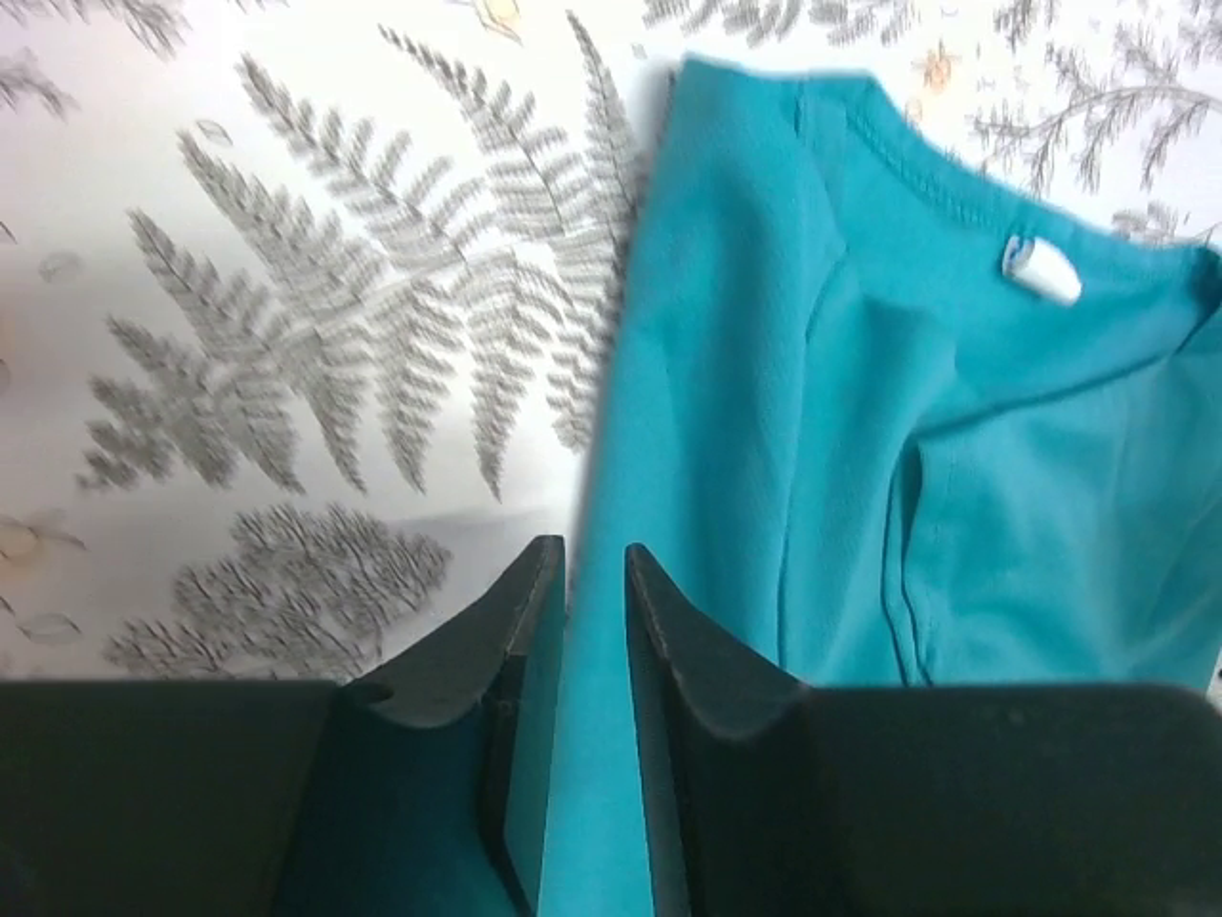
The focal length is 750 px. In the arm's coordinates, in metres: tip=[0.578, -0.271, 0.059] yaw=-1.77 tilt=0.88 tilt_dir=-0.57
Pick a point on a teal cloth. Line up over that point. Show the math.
Teal cloth: pixel (919, 472)
Going straight down, the gripper lands at: (533, 530)
Gap right in the picture: about 0.116 m
Gap up in the picture: about 0.011 m
Picture right, in the arm's axes = (cos(yaw), sin(yaw)) = (cos(-1.77), sin(-1.77)) = (-0.198, -0.980)
Picture up, in the arm's axes = (-sin(yaw), cos(yaw)) = (0.980, -0.198)
Move = gap right * picture right + gap up * picture up = 0.116 * (-0.198, -0.980) + 0.011 * (0.980, -0.198) = (-0.012, -0.116) m
Target = tip + move = (0.578, -0.271) + (-0.012, -0.116) = (0.566, -0.387) m
Length of the move = sqrt((-0.012)^2 + (-0.116)^2) = 0.117 m
Lined up before moving (within 0.02 m)? 0.117 >= 0.02, so no
